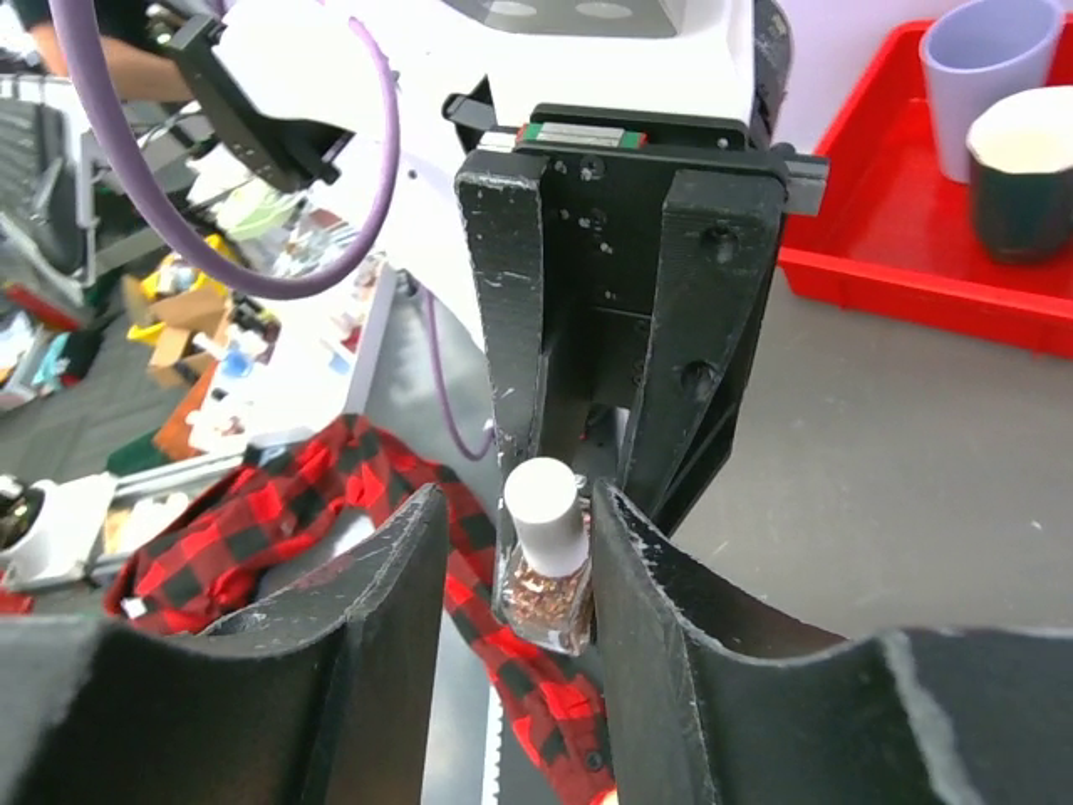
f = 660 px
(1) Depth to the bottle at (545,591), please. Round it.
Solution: 16 cm.
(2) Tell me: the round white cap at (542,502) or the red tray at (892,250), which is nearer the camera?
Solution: The round white cap.
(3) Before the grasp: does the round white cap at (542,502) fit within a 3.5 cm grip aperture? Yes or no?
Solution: Yes.
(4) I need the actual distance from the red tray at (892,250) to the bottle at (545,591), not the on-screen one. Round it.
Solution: 57 cm.
